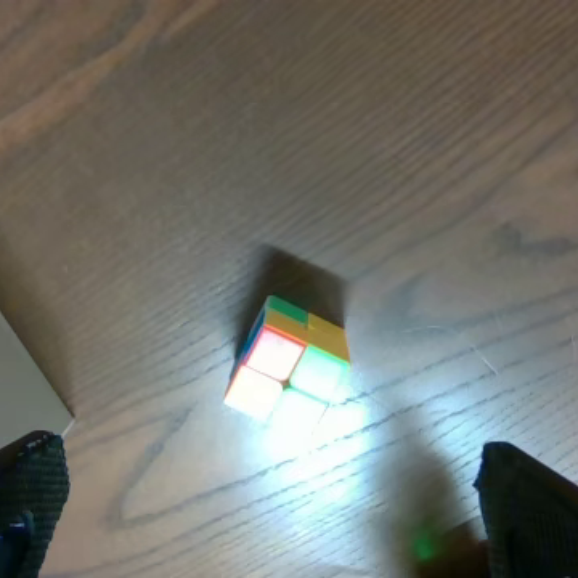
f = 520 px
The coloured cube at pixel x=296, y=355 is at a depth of 10.3 inches.
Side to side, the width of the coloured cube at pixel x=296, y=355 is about 2.1 inches.
